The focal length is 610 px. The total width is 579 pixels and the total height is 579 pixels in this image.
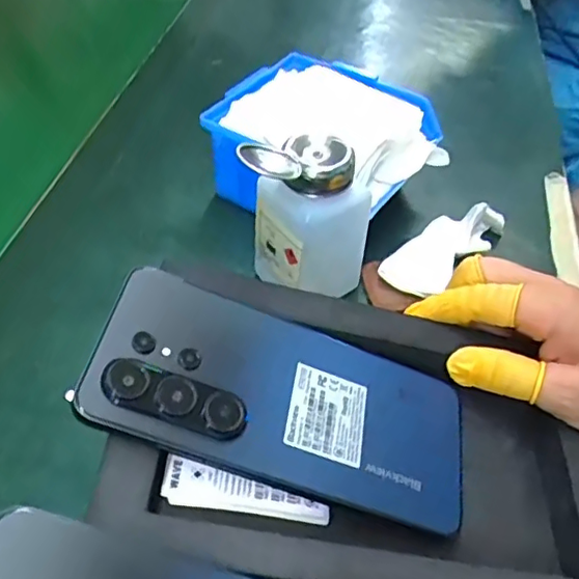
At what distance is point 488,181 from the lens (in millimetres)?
490

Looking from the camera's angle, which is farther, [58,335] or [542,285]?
[58,335]

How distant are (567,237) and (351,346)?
232 millimetres

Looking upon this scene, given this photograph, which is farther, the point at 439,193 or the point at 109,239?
the point at 439,193

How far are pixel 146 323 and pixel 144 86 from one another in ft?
1.29

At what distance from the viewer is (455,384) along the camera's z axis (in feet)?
1.00

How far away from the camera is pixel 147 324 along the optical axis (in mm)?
260

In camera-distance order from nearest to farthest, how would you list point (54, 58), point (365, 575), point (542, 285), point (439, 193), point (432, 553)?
point (365, 575), point (432, 553), point (542, 285), point (439, 193), point (54, 58)

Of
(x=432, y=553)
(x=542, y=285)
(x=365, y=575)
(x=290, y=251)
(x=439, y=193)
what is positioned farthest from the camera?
(x=439, y=193)

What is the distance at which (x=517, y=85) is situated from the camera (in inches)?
30.63

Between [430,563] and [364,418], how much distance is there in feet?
0.21

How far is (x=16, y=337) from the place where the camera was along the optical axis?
366mm

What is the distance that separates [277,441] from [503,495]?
0.12 meters

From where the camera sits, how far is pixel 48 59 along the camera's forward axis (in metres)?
1.07

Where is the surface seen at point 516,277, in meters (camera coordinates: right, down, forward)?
(0.112, -0.006, 0.302)

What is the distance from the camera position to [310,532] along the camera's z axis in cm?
25.5

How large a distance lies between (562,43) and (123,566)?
1.01m

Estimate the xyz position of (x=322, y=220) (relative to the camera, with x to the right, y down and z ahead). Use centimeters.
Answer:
(1.7, -3.7, 32.4)

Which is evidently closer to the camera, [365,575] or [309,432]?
[365,575]

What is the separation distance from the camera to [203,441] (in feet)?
0.79

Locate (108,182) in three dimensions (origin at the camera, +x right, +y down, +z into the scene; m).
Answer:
(-0.141, -0.084, 0.476)

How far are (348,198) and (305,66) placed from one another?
0.20m

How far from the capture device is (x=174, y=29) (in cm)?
64.4
